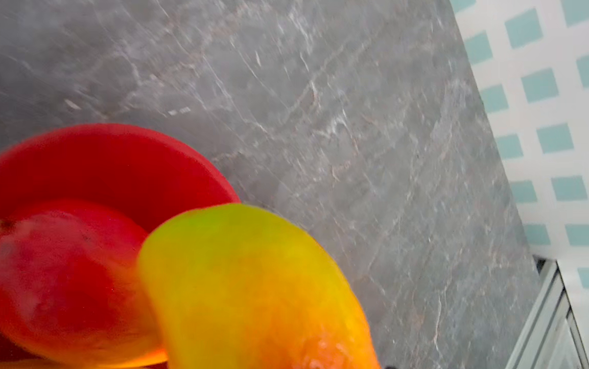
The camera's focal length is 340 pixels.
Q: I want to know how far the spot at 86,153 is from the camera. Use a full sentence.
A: The depth at the spot at 86,153 is 4.3 inches.
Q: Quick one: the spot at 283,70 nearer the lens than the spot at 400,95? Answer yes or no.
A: Yes.
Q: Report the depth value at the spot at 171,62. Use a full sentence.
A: The z-distance from the camera to the spot at 171,62 is 7.3 inches.
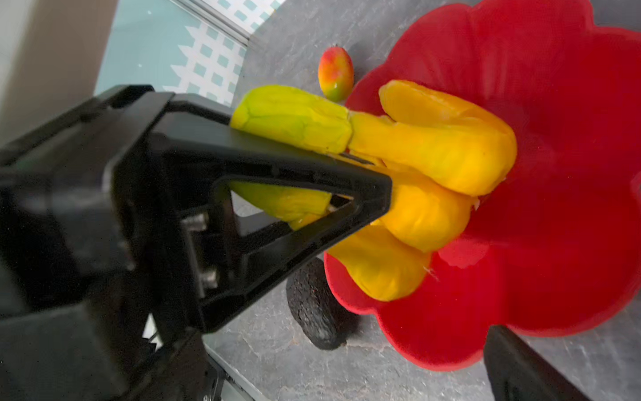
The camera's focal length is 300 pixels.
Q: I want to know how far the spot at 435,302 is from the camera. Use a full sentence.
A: The depth at the spot at 435,302 is 8.3 inches.
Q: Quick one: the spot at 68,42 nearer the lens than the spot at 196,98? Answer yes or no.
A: Yes.
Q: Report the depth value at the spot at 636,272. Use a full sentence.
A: The z-distance from the camera to the spot at 636,272 is 4.7 inches.
